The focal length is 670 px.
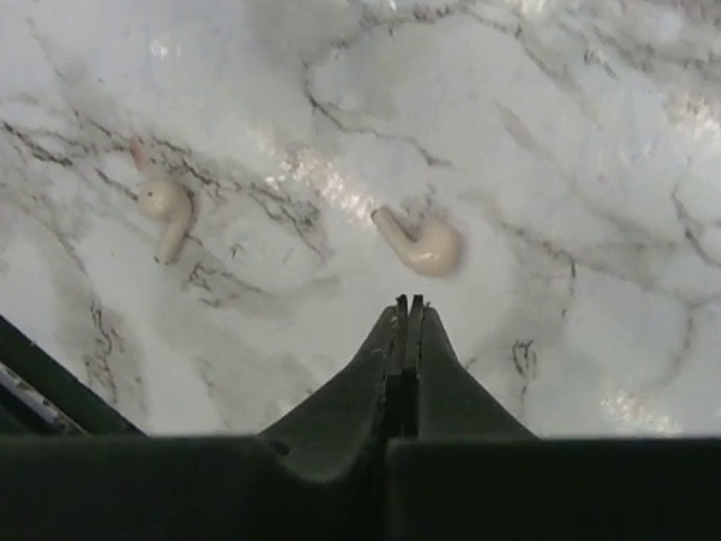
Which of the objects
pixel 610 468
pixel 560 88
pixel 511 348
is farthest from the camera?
pixel 511 348

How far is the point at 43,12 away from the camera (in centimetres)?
24.9

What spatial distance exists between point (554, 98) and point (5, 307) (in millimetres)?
225

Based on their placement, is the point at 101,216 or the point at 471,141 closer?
the point at 471,141

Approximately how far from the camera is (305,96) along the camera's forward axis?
0.229 m

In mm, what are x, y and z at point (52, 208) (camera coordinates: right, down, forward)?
(-115, -24, 266)

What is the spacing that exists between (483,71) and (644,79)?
5.1 cm

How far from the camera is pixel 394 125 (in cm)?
22.3

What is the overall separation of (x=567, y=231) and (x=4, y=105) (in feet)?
0.692

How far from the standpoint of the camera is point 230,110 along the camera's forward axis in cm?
23.8

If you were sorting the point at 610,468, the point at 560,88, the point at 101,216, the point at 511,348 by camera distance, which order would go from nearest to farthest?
the point at 610,468 < the point at 560,88 < the point at 511,348 < the point at 101,216

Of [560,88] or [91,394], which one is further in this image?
[91,394]

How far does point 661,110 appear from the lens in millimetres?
199

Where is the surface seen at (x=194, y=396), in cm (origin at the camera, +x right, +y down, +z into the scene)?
(-6.3, 4.8, 26.9)

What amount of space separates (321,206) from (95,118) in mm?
90

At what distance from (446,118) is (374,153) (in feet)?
0.089

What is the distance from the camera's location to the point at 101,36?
245 millimetres

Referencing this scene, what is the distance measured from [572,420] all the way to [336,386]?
154mm

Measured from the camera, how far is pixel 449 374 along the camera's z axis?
0.103 metres

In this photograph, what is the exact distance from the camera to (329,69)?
22.5 centimetres

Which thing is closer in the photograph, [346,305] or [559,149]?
[559,149]

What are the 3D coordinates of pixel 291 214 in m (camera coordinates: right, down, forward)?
(-0.023, -0.020, 0.241)

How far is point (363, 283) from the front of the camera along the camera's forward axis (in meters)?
0.239
